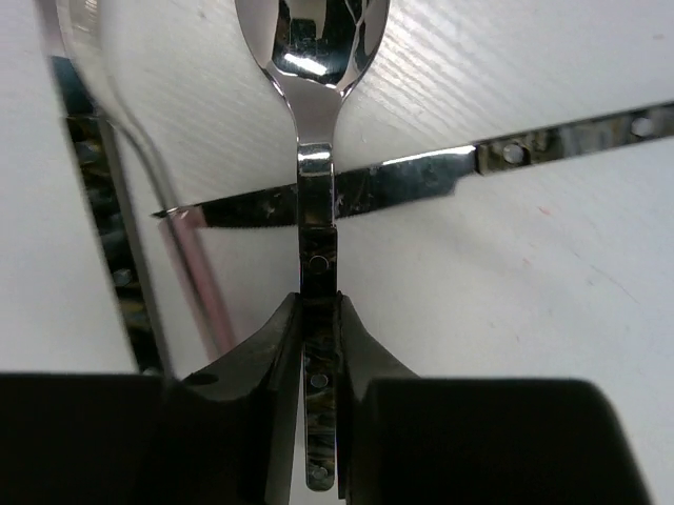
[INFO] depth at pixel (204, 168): 15.2 cm
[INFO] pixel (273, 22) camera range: 12.9 cm
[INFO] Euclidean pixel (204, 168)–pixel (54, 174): 5.5 cm
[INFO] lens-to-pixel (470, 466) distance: 3.0 cm
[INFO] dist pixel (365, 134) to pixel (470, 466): 13.5 cm
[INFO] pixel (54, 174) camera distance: 15.0 cm
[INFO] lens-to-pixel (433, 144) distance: 15.2 cm
